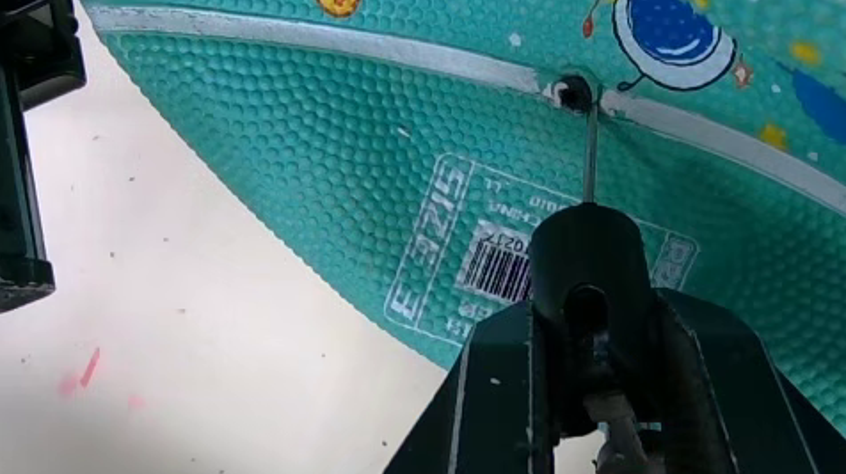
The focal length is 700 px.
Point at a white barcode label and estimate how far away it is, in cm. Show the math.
Pixel: (496, 263)
Edge pixels: (490, 296), (510, 229)
Span in pixels = sqrt((510 - 490)^2 + (296 - 229)^2) = 70 px
True span: about 1.3 cm
Depth = focal length * true span / span in pixels = 700 * 1.3 / 70 = 13.0 cm
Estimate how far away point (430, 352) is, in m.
0.134
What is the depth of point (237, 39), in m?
0.118
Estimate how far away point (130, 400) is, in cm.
23.0
